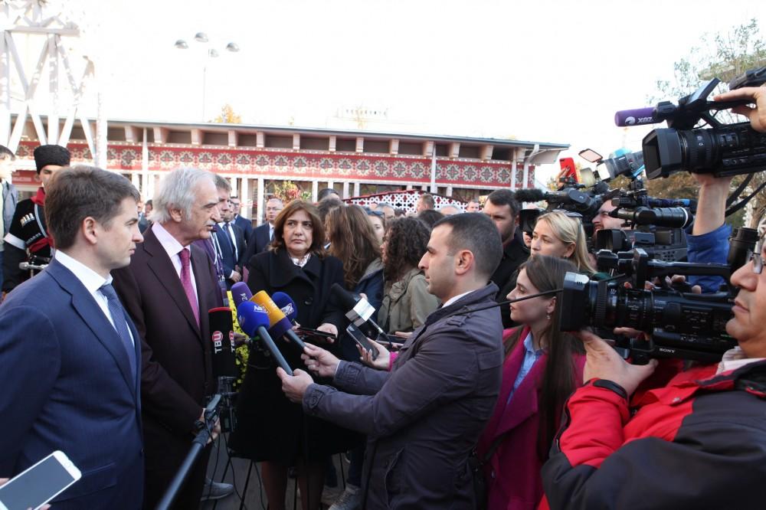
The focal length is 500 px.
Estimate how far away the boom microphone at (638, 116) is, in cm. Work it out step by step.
Edges: (615, 124), (662, 119)
True size across the line of sight ≈ 21.0 cm
Apparent size = √((662 - 615)² + (124 - 119)²) = 47 px
Depth = focal length × true size / apparent size = 500 × 21.0 / 47 = 223.4 cm
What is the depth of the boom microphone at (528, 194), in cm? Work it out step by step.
Edges: (515, 196), (546, 194)
True size across the line of sight ≈ 27.3 cm
Apparent size = √((546 - 515)² + (196 - 194)²) = 31 px
Depth = focal length × true size / apparent size = 500 × 27.3 / 31 = 440.3 cm
